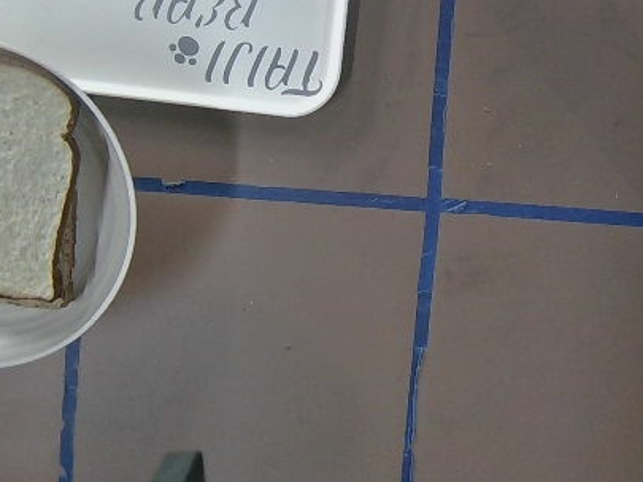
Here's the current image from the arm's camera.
the point at (30, 355) distance from viewpoint ... 468 mm.
the point at (607, 444) distance to camera ... 526 mm.
estimated depth of the point at (2, 316) ... 487 mm.
the point at (231, 468) z-depth ... 545 mm.
the point at (32, 444) camera range ... 549 mm.
depth at the point at (313, 439) ... 539 mm.
the point at (48, 179) / the point at (2, 316) distance ... 111 mm.
depth reading for the point at (48, 179) ... 429 mm.
